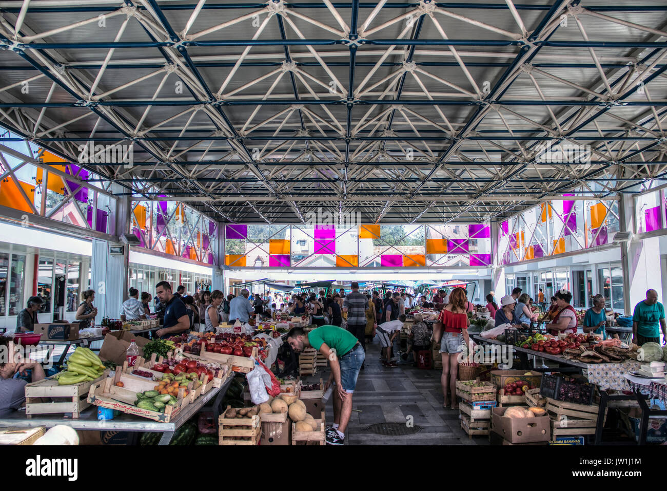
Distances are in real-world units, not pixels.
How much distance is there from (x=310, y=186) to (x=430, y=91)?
11.7 metres

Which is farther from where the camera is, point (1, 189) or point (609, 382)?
point (1, 189)

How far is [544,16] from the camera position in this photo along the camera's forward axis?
21.5ft

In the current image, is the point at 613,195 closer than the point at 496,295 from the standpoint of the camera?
Yes

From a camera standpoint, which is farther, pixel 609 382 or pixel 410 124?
pixel 410 124

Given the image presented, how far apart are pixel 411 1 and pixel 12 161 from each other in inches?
370

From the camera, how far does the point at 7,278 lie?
1189 cm

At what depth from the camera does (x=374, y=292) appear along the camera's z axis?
58.5 feet

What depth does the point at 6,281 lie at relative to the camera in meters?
11.8

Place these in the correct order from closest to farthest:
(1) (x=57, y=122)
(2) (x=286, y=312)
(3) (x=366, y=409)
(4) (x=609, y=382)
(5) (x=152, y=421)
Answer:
(5) (x=152, y=421)
(4) (x=609, y=382)
(3) (x=366, y=409)
(1) (x=57, y=122)
(2) (x=286, y=312)

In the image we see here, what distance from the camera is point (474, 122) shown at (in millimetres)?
9523

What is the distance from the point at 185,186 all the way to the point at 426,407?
11.7 m

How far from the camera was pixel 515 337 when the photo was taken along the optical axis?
7.69 m

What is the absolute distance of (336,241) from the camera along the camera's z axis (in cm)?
2577

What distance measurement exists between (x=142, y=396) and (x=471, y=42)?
19.6 feet

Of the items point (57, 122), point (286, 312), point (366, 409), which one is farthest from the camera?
point (286, 312)

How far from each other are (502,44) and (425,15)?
129cm

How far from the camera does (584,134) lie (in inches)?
441

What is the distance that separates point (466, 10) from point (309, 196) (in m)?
9.15

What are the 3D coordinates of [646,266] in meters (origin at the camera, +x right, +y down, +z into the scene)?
(10.04, 0.67, 14.00)

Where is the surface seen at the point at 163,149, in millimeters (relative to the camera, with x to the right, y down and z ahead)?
(-5002, -2814, 12820)

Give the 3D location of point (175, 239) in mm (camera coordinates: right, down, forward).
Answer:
(-7182, -269, 19844)

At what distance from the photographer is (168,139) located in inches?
406
